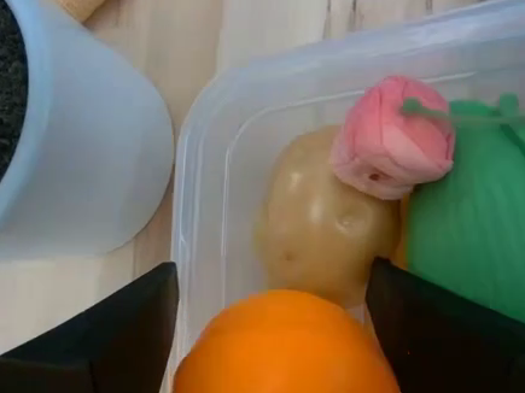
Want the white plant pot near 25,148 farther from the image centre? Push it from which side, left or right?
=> Right
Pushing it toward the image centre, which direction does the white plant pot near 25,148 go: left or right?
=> Right
